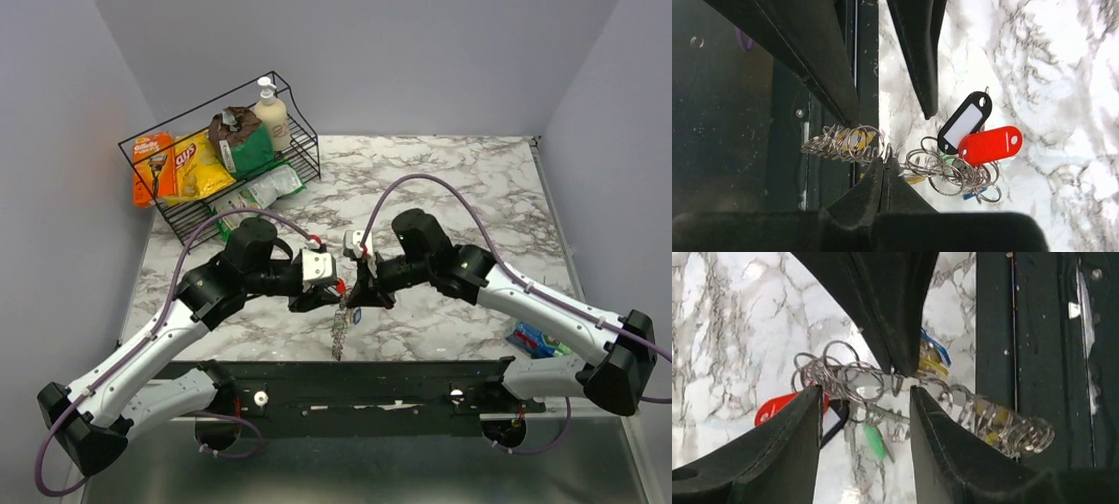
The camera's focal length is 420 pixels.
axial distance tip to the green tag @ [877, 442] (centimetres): 9.1
